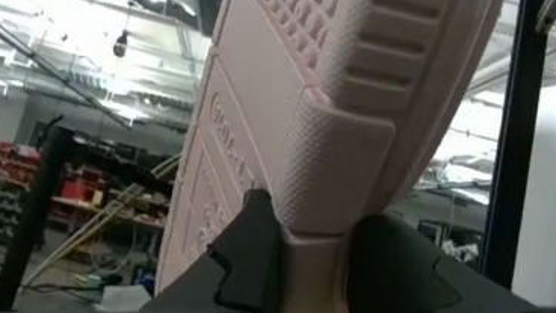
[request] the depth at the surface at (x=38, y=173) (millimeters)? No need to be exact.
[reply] ~1035 millimeters
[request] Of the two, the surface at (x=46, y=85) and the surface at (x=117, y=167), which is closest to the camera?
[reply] The surface at (x=117, y=167)
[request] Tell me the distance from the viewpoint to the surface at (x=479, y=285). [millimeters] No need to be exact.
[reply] ~67 millimeters
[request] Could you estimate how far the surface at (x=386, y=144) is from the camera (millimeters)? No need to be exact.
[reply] ~81 millimeters
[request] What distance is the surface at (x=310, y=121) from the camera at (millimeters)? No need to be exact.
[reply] ~81 millimeters
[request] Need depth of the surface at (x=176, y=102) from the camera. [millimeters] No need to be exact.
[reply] ~5262 millimeters
